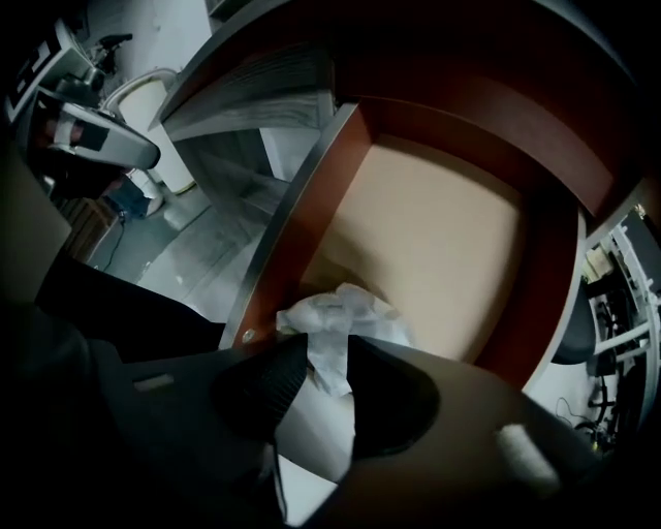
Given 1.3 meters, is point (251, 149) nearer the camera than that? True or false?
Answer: True.
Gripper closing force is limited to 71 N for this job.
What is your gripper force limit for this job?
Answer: 71 N
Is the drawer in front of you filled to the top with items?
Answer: No, it is mostly empty.
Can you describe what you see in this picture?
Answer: My dark gripper fingers are at a crumpled, whitish piece of material at the edge of an open reddish-brown drawer, with a cluttered room in the background.
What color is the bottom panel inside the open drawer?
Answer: The bottom panel inside the drawer is beige.
